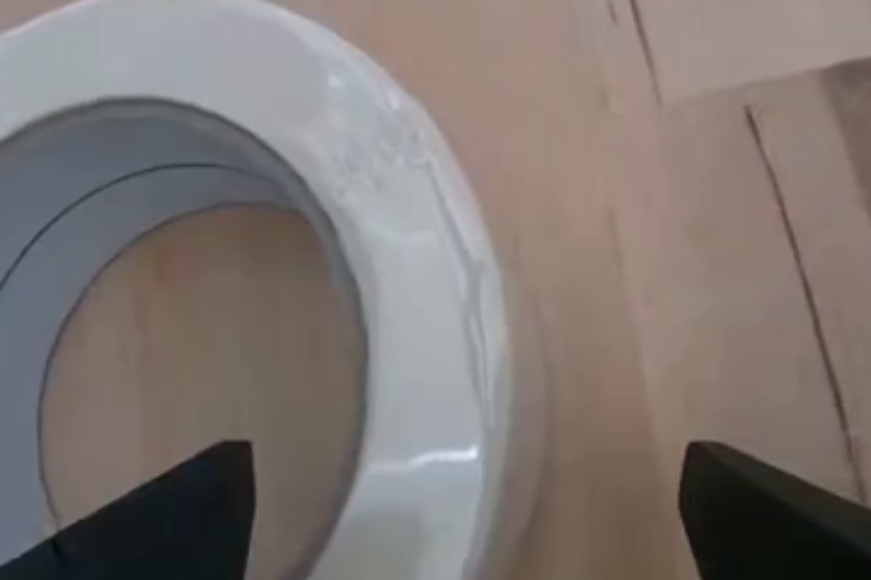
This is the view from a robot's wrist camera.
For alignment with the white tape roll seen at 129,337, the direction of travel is left.
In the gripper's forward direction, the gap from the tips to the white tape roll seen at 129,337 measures 2.9 centimetres.
